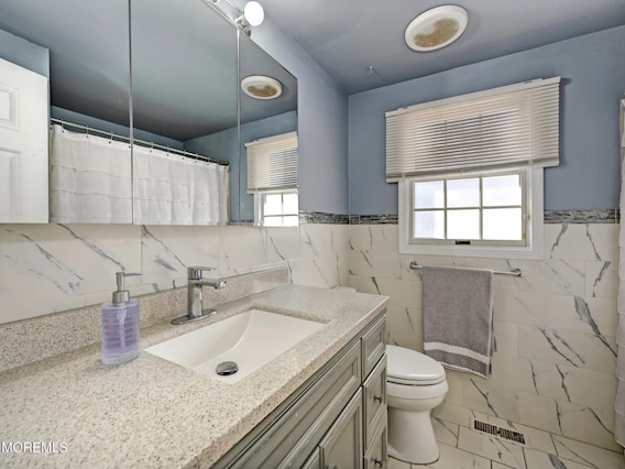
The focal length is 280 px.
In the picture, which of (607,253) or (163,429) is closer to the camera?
(163,429)

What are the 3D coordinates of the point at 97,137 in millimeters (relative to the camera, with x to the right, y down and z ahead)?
(-607, -274, 794)

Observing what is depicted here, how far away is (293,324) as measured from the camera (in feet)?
3.45

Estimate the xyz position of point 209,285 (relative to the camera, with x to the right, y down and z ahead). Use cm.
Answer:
(-35, 18, 97)

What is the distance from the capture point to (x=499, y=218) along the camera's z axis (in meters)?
1.87

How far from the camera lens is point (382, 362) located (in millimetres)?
1247

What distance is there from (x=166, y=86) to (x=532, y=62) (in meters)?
2.04

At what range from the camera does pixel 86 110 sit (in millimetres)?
771

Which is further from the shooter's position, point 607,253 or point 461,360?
point 461,360

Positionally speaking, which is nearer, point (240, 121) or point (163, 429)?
point (163, 429)

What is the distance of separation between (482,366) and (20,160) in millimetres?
2311

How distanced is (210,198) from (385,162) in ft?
4.76

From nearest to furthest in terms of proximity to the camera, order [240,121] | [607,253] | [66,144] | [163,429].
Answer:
1. [163,429]
2. [66,144]
3. [240,121]
4. [607,253]

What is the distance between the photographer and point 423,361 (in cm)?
164

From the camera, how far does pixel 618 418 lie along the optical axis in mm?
1476

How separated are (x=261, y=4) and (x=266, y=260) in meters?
1.25

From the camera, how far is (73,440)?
0.42 metres

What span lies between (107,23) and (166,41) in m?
0.20

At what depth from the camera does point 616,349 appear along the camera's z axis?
153 centimetres

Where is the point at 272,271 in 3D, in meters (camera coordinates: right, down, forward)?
(-0.21, 0.19, 1.45)

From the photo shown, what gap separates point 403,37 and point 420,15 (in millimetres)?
198

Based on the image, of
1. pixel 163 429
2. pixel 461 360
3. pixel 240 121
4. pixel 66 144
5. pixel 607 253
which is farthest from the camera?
pixel 461 360

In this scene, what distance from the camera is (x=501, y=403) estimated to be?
1798 mm
